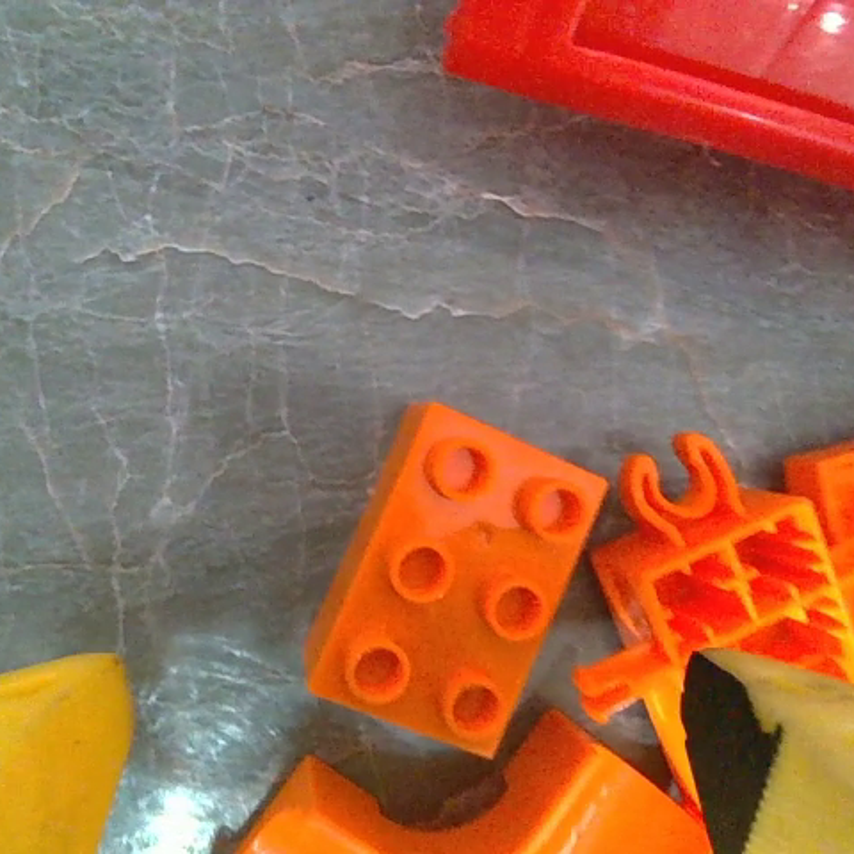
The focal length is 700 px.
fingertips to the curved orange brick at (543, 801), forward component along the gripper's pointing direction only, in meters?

About 0.008 m.

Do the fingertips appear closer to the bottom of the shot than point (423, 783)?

No.

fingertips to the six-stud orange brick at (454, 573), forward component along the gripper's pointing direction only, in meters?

About 0.017 m.

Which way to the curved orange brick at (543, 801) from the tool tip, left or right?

Right.

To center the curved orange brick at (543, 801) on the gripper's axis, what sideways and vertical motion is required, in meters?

Right by 0.024 m, down by 0.033 m.

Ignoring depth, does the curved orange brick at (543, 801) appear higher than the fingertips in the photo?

No.

